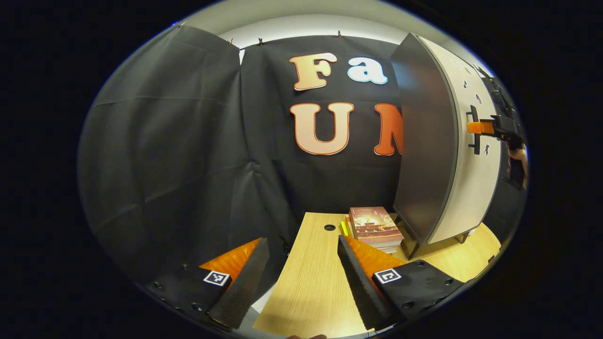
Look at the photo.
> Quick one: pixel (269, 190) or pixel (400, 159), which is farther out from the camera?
Pixel (269, 190).
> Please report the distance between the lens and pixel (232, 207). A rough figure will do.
67 centimeters.
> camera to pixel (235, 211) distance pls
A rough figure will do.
68 centimeters.
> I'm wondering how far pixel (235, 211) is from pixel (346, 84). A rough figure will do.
97 centimeters.
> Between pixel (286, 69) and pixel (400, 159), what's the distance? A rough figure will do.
90 centimeters.
